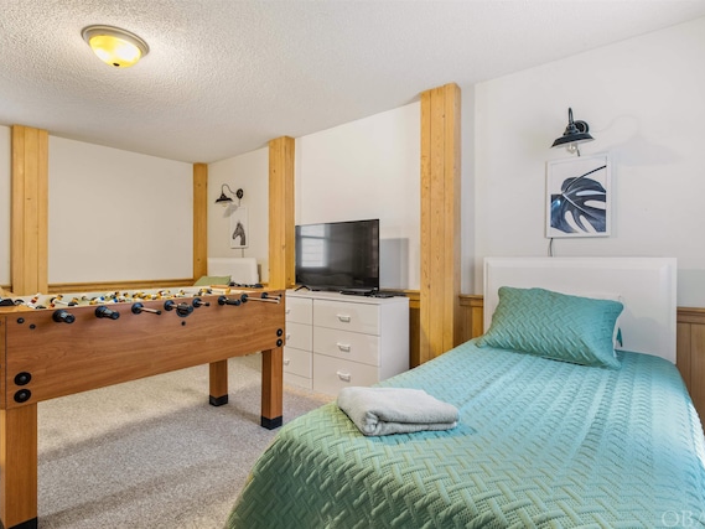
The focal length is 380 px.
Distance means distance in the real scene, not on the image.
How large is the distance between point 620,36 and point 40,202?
17.1ft

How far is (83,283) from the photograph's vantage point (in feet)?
14.1

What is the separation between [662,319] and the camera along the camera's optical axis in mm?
2234

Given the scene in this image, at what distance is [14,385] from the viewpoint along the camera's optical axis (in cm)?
150

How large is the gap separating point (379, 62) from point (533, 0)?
38.1 inches

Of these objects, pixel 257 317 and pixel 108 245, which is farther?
pixel 108 245

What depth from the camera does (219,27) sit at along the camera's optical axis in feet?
7.19

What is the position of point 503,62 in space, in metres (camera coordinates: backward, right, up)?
(-2.69, 1.04, 1.40)

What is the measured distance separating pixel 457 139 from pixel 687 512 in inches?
105

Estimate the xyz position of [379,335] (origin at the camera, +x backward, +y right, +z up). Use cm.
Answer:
(-295, 20, -54)

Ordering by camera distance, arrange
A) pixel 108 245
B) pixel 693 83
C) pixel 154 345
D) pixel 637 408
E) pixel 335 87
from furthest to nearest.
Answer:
1. pixel 108 245
2. pixel 335 87
3. pixel 693 83
4. pixel 154 345
5. pixel 637 408

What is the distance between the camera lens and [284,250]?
417 cm

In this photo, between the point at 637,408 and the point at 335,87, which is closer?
the point at 637,408

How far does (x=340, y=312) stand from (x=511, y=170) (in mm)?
1712

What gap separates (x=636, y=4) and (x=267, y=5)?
1966 mm

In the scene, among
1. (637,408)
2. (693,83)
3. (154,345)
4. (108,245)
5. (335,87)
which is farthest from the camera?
(108,245)

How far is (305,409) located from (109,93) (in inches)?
118

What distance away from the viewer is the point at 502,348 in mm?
2248

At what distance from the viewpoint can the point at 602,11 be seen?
84.7 inches

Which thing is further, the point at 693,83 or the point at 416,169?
the point at 416,169

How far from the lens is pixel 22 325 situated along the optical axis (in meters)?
1.51

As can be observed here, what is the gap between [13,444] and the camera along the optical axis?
152 cm

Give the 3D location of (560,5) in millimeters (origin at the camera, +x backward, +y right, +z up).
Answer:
(-2078, 1097, 1371)
